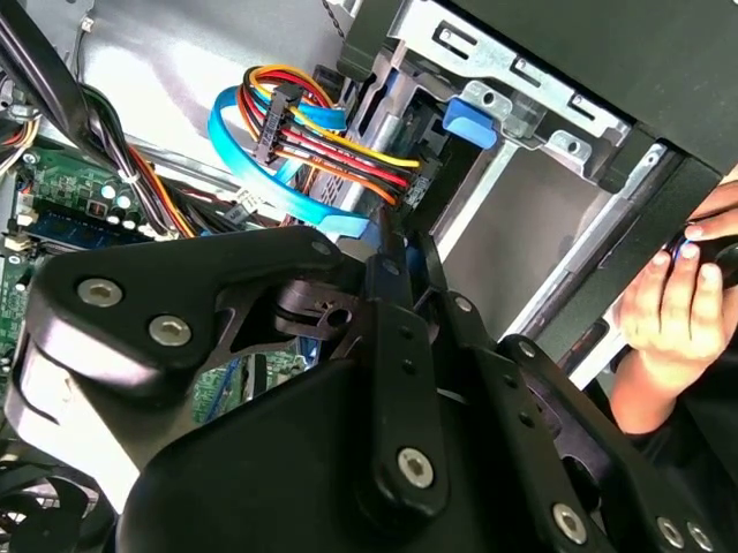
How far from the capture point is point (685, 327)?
1.201ft

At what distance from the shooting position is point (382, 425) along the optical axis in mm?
67

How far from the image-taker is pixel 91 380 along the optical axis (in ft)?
0.22

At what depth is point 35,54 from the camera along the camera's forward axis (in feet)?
0.47

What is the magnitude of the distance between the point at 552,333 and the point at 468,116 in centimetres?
9.0

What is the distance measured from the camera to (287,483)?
6.2 centimetres

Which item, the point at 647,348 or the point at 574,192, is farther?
the point at 647,348

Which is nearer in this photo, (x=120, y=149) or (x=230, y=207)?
(x=120, y=149)

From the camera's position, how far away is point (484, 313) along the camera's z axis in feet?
0.77

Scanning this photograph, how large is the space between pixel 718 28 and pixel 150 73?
26.3cm

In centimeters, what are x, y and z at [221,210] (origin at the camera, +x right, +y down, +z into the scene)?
(-8.5, -3.7, 26.6)

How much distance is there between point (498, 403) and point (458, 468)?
15mm

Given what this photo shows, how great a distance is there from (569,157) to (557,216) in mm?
53

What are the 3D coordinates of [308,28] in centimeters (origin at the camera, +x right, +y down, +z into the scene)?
(-3.4, -14.0, 25.8)

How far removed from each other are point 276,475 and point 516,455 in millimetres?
38

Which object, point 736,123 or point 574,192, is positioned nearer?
point 736,123

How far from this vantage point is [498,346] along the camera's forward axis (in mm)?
119

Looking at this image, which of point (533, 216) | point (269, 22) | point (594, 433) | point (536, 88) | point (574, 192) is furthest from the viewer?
point (269, 22)

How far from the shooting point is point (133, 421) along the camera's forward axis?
6.7 centimetres

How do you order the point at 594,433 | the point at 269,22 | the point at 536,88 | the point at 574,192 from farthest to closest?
1. the point at 269,22
2. the point at 574,192
3. the point at 536,88
4. the point at 594,433

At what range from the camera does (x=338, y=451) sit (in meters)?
0.07

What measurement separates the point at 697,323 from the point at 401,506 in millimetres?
398

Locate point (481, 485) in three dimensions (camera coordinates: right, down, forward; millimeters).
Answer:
(19, 35, 75)
